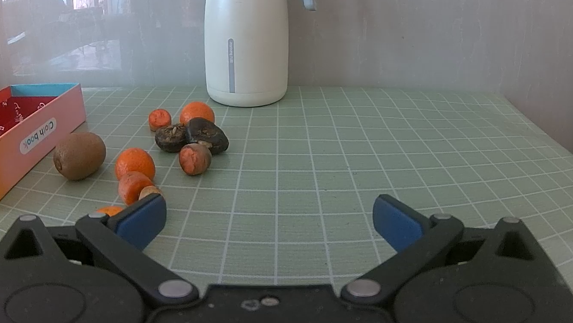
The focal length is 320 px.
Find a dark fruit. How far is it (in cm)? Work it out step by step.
Pixel: (200, 131)
Opposite edges: (186, 125), (228, 145)
Size in pixels = √((228 − 186)² + (145 − 125)²) = 47 px
Real size ≈ 5.1 cm
Distance = focal length × real size / size in pixels = 320 × 5.1 / 47 = 34.7 cm
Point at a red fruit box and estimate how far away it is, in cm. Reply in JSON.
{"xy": [15, 142], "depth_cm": 26.5}
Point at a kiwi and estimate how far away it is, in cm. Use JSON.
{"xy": [81, 152], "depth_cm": 27.5}
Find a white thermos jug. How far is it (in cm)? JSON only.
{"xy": [246, 13], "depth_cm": 41.8}
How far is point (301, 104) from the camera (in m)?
0.48
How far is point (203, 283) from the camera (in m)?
0.19
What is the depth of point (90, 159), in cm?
28.2
